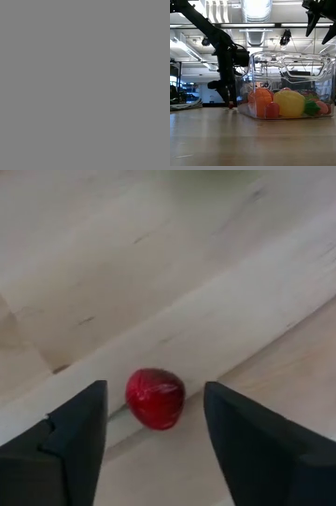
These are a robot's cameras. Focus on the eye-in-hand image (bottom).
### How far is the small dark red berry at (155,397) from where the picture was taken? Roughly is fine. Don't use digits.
Eleven centimetres

